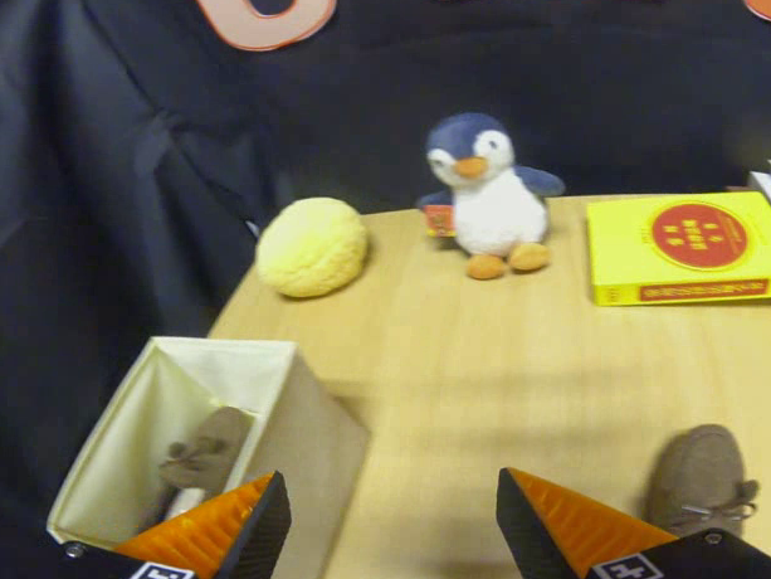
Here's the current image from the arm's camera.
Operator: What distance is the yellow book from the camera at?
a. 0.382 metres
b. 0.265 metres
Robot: a. 0.382 metres
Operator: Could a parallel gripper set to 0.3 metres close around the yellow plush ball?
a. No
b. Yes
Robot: b. Yes
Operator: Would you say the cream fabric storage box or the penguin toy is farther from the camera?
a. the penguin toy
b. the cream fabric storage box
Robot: a. the penguin toy
